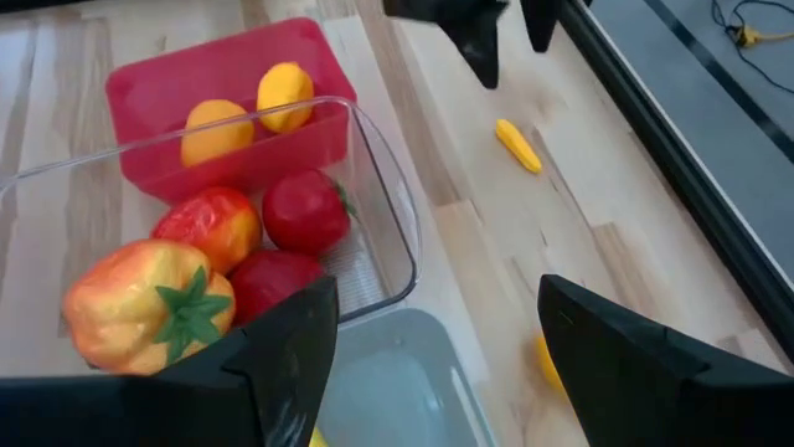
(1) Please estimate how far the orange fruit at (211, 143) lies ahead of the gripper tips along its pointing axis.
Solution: 225 mm.
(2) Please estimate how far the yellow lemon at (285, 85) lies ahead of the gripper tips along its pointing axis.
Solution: 283 mm.
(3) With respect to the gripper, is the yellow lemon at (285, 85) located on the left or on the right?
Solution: Left.
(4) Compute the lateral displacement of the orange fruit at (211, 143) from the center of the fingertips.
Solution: 161 mm to the left.
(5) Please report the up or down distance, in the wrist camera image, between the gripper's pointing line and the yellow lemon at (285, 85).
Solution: 50 mm up.
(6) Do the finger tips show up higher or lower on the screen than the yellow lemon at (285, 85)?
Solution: Lower.
